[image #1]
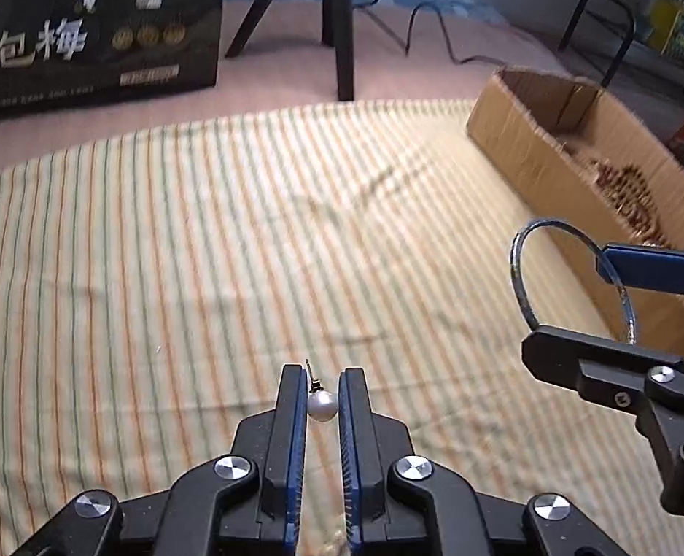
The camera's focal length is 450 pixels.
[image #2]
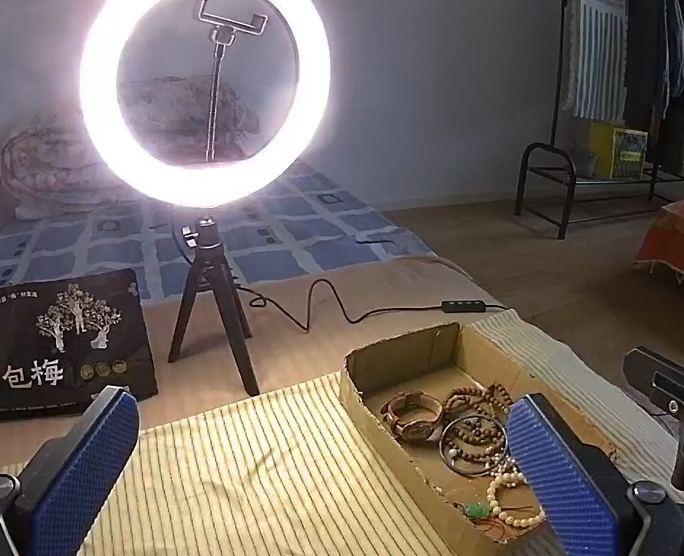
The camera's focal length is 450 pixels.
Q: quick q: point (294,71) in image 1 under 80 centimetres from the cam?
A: yes
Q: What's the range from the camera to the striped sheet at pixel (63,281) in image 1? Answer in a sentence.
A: I'd estimate 20.0 centimetres.
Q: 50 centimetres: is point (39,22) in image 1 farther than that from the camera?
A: no
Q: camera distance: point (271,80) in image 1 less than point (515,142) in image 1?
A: no
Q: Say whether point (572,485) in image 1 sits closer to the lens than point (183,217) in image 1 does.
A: yes
